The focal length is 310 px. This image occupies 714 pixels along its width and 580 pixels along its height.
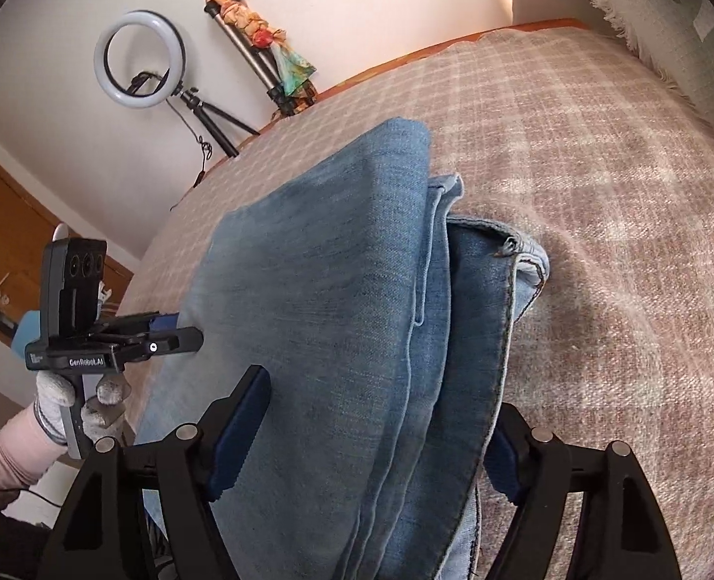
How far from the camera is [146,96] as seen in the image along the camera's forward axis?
1.543 feet

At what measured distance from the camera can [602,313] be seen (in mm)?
95

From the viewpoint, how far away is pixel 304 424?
0.103m

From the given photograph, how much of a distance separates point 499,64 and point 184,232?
575mm

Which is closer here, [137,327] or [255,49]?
[137,327]

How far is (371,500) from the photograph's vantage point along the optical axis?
0.083m

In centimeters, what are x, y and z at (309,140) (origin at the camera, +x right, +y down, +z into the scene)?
(-6.3, -20.0, 37.3)

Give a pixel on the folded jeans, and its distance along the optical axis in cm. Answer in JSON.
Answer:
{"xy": [348, 326], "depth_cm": 10.4}

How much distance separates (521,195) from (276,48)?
49.8 cm

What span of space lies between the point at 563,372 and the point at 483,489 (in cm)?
5.6

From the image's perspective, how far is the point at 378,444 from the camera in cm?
8.6

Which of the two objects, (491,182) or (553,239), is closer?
(553,239)

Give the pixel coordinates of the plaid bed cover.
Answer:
(630,227)

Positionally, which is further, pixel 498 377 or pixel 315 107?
pixel 315 107

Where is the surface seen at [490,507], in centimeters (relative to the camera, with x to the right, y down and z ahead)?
(5.2, 8.4, 8.8)

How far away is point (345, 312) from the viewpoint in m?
0.106

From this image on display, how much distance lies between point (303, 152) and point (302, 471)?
0.359 m

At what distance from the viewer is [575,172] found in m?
0.137

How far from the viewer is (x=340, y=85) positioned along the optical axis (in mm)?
483
